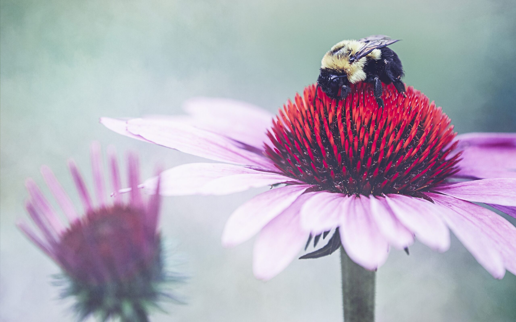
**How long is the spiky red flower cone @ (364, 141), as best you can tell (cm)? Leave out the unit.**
3.1

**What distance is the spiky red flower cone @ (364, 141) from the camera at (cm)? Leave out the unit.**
9.4

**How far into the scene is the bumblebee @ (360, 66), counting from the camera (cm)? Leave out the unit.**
10.4

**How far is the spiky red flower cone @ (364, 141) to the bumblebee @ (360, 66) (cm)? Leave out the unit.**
1.8

